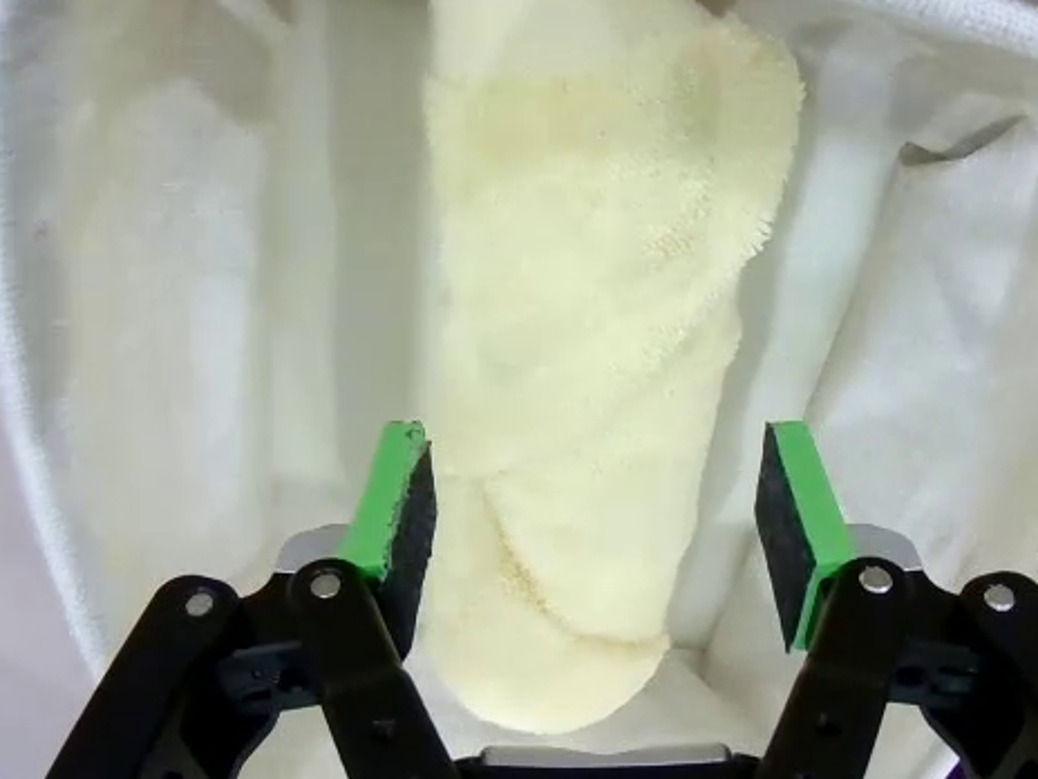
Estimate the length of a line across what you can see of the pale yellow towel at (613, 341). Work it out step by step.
True size ≈ 6.5 cm
Opposite edges: (431, 340), (737, 342)
Size in pixels = √((737 − 431)² + (342 − 340)²) = 306 px
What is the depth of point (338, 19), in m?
0.197
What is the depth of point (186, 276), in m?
0.195
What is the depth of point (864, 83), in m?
0.206
